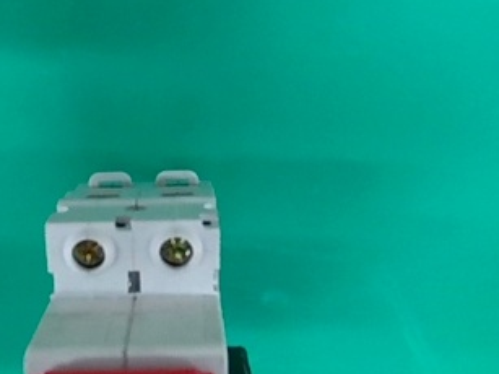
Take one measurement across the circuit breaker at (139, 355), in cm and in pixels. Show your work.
Real span ≈ 3.6 cm
Opposite edges: (25, 355), (226, 355)
Span in pixels = 226 - 25 = 201 px
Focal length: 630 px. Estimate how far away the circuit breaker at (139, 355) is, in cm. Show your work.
Distance from the camera = focal length * real span / span in pixels = 630 * 3.6 / 201 = 11.3 cm
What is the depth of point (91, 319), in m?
0.122
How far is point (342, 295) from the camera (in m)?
0.200
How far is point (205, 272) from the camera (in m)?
0.130
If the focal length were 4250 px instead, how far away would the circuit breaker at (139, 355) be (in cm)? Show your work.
Distance from the camera = focal length * real span / span in pixels = 4250 * 3.6 / 201 = 76.1 cm
